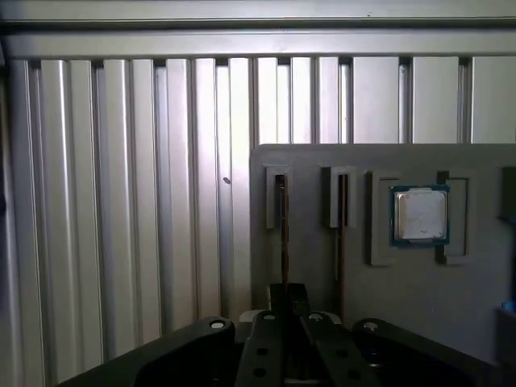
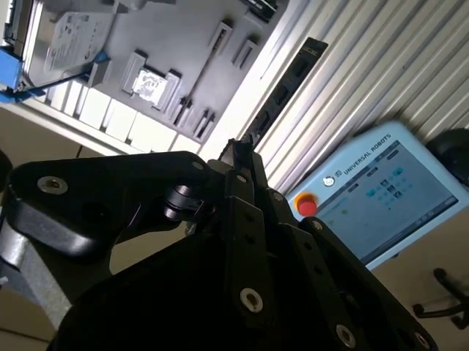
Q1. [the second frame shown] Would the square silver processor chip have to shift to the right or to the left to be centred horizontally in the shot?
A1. right

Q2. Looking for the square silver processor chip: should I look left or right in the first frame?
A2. right

